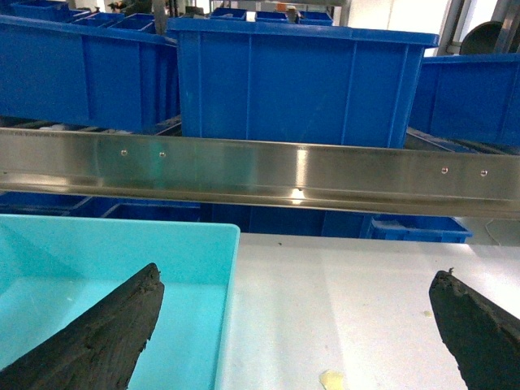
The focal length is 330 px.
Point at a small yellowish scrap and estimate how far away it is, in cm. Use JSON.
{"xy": [332, 379], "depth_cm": 35.5}
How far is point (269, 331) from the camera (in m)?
0.40
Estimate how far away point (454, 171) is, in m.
0.46
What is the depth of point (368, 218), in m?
0.84
